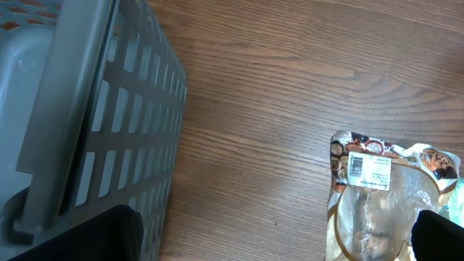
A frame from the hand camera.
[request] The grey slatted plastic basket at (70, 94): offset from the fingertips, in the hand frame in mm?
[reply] left: 72, up: 36, forward: 24
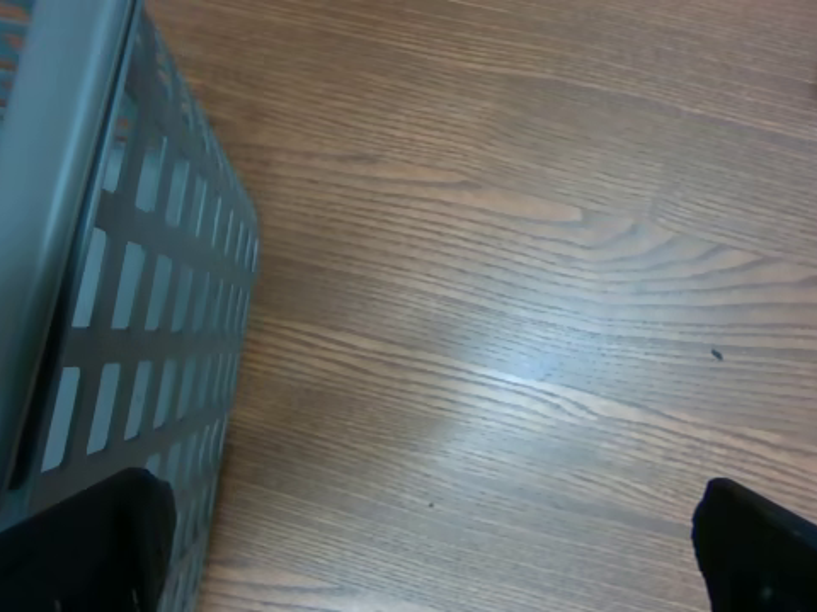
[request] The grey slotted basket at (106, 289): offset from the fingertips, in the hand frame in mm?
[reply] left: 82, up: 14, forward: 58
